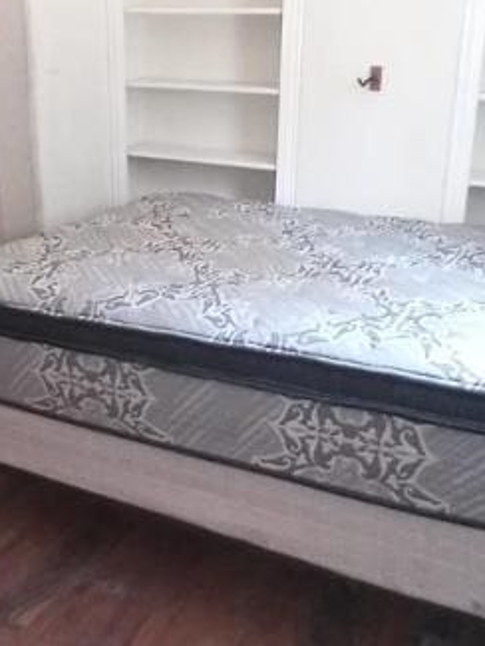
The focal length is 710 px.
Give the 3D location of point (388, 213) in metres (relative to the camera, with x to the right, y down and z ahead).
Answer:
(0.62, -0.47, 2.98)

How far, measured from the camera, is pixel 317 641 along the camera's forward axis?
1.74m

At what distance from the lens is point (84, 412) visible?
1794 mm

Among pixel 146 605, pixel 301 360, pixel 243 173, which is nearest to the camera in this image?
pixel 301 360

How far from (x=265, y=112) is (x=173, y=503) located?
2.18m

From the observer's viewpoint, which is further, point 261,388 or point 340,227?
point 340,227

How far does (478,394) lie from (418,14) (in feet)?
6.11

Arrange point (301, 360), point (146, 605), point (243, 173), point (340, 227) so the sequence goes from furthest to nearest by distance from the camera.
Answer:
point (243, 173) → point (340, 227) → point (146, 605) → point (301, 360)

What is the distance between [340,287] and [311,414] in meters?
0.47

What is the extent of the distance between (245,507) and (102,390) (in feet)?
1.45

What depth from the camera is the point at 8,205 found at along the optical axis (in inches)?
118

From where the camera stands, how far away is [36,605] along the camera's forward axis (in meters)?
1.83

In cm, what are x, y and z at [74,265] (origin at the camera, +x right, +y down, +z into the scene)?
(-47, -17, 198)

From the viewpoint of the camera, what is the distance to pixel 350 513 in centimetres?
158

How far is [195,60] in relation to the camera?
3.41 m

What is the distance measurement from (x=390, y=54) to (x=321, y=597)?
6.65 ft

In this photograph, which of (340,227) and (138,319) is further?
(340,227)

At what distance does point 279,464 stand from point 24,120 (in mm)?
2083

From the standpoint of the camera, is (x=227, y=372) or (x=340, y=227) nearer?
(x=227, y=372)

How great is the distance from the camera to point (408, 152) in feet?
9.36

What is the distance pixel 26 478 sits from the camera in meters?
2.23

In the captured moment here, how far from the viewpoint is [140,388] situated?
1.70 meters

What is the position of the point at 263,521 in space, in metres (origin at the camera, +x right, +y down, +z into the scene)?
(0.05, 0.45, 1.68)
